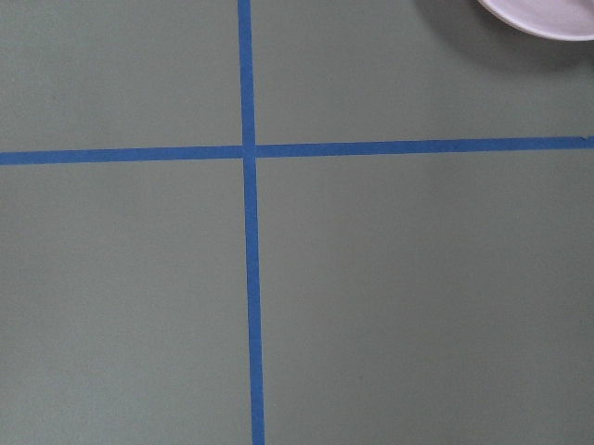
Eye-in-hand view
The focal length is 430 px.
[INFO] pixel x=512, y=387 depth from viewpoint: 0.354 m
[INFO] lens-to-pixel x=299, y=320 distance: 0.351 m
[INFO] Distance (pixel x=91, y=316, pixel x=177, y=154): 0.150 m
[INFO] pixel x=91, y=316 z-depth: 0.350 m
[INFO] direct distance pixel x=406, y=375–pixel x=299, y=320: 0.100 m
[INFO] pixel x=177, y=154 depth (from camera): 0.346 m
